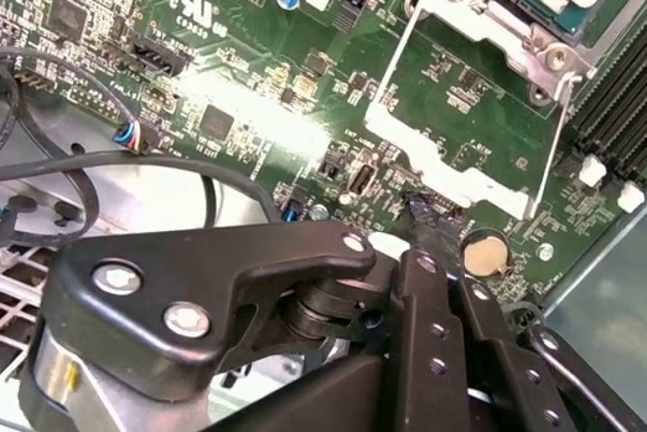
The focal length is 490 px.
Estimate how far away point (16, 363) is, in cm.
16.4
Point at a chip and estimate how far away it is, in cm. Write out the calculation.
Position in the image: (67, 19)
Edges: (58, 34), (73, 4)
Apparent size = √((73 − 58)² + (34 − 4)²) = 34 px
Actual size ≈ 1.2 cm
Distance from the camera = focal length × actual size ÷ apparent size = 490 × 1.2 ÷ 34 = 17.3 cm
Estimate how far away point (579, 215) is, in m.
0.21
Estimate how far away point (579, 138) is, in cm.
18.2
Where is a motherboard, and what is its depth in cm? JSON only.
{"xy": [511, 108], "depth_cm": 18.7}
